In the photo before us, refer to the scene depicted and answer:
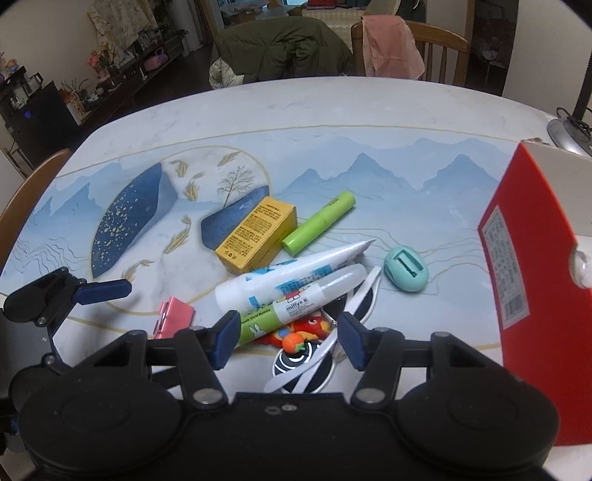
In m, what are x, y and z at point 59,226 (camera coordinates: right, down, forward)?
(-0.386, -0.044, 0.336)

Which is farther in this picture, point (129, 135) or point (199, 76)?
point (199, 76)

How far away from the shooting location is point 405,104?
0.356 meters

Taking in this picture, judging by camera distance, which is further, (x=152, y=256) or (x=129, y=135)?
(x=129, y=135)

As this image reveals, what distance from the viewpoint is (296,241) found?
0.232 m

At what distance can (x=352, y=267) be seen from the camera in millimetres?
183

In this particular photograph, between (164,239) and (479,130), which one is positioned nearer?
(164,239)

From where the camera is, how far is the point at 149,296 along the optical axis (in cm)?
24.1

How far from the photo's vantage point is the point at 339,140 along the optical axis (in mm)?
320

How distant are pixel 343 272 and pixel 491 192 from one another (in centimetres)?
22.0

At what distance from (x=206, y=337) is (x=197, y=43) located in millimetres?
4860

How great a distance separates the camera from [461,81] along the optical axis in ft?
2.444

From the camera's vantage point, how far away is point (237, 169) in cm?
31.7

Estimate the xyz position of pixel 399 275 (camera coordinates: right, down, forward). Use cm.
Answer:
(8.3, 1.7, 20.1)

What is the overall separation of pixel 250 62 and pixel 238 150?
88.0 centimetres

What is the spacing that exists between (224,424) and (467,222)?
27.3 cm

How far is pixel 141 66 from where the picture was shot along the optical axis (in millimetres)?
2454

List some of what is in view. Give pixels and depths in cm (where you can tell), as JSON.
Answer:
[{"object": "orange toy", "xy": [296, 336], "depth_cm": 18.7}, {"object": "red box", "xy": [529, 259]}, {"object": "green stick", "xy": [319, 222], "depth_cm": 24.0}, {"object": "green-and-white glue tube", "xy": [296, 307], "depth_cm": 17.9}, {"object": "white-and-blue tube", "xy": [292, 273], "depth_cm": 18.8}, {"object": "wooden chair", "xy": [29, 196]}]
